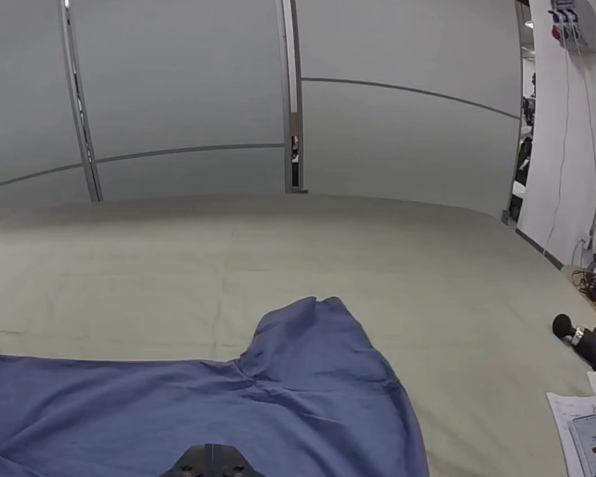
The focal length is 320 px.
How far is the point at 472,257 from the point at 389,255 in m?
0.250

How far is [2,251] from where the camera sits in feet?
2.231

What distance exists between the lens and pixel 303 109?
4.616 feet

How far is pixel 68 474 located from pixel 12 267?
0.654 metres

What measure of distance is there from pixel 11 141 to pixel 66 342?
1.650 m

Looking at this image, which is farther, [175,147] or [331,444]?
[175,147]

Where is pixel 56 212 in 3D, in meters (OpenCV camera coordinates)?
(-0.883, -0.148, 0.986)

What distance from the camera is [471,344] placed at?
18.27 inches

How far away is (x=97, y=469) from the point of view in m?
0.219

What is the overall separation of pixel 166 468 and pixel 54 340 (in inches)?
11.74

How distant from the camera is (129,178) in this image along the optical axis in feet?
4.769

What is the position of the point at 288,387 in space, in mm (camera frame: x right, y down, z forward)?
(-6, 174, 356)

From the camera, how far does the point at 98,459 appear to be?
231mm

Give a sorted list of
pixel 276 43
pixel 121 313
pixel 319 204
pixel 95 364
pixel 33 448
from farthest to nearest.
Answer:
pixel 276 43 > pixel 319 204 > pixel 121 313 > pixel 95 364 > pixel 33 448

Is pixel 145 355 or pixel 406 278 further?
pixel 406 278

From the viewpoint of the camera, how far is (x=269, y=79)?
1360mm

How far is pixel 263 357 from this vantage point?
0.396 meters

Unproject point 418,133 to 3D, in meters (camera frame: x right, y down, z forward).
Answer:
(0.586, -0.510, 1.478)

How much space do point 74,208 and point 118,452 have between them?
1.064m

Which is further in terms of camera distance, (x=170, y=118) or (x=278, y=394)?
(x=170, y=118)

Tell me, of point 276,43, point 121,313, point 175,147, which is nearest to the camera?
point 121,313

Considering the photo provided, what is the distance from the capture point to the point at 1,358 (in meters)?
0.322

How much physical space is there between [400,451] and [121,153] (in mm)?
1613
